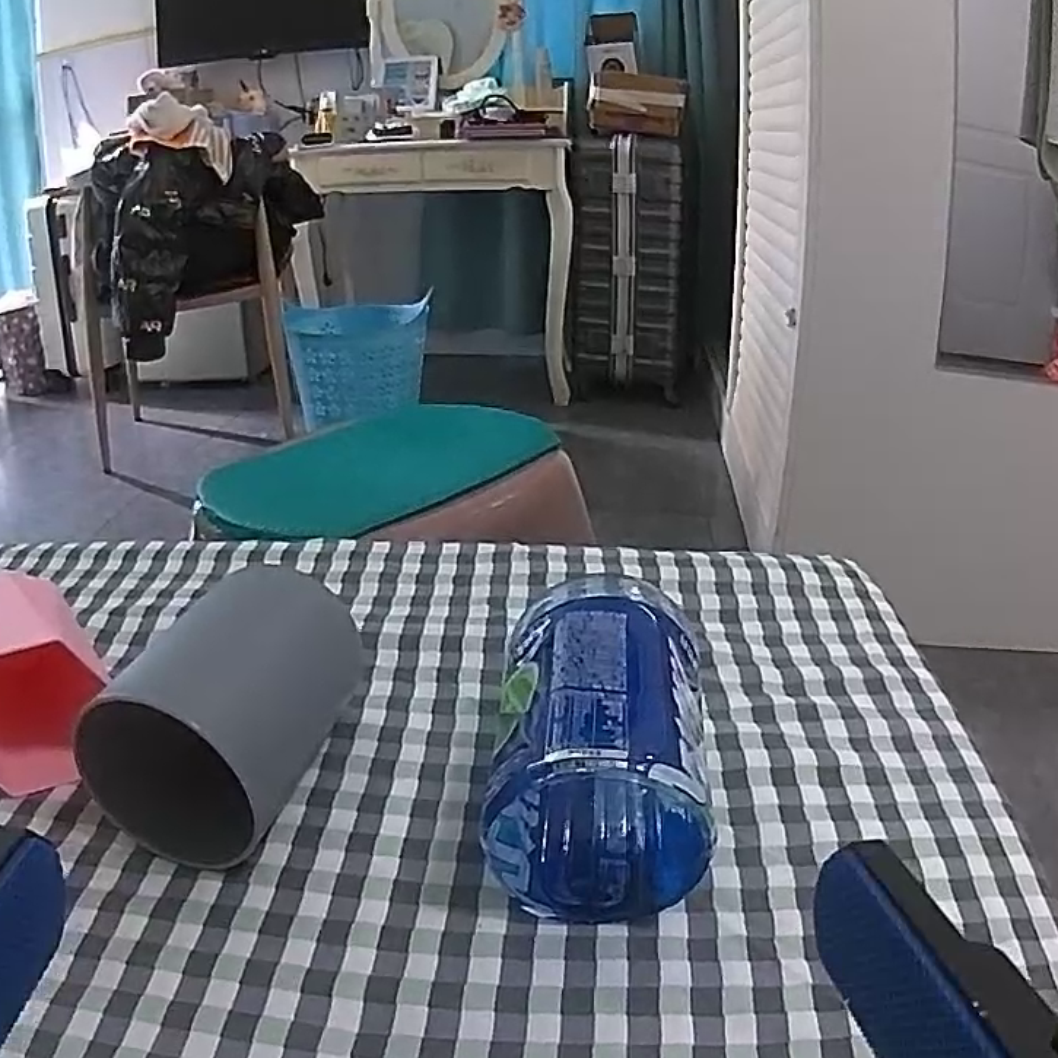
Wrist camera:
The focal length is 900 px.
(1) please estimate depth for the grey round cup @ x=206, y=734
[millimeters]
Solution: 257mm or so.
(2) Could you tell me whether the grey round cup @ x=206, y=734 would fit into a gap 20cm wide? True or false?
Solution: True
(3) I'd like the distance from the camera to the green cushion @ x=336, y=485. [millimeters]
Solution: Its depth is about 700mm.
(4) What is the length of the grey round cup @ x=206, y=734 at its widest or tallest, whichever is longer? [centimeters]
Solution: Around 11.4cm, longest side.
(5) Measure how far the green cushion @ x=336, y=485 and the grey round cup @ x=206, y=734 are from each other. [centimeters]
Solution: About 46.0cm, straight-line.
